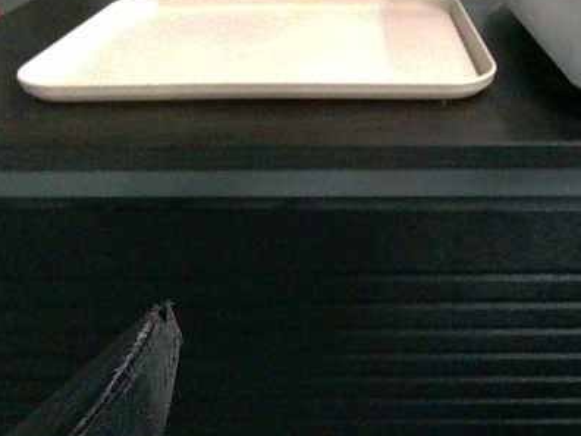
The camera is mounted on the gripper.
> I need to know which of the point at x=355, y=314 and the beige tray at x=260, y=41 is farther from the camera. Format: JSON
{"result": "beige tray at x=260, y=41"}
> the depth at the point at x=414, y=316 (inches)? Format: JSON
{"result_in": 14}
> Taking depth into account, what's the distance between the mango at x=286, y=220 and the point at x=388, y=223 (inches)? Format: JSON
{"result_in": null}
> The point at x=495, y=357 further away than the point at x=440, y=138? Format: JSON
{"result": true}
